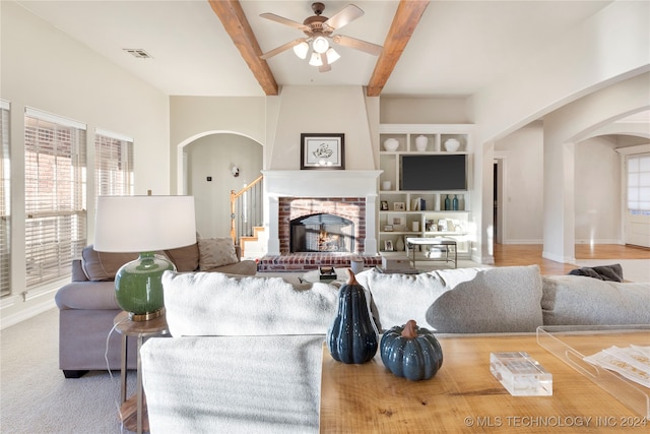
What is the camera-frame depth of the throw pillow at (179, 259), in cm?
318.2
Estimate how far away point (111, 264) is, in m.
2.29
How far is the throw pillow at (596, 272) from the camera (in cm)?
174.0
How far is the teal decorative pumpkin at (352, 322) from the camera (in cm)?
94.2
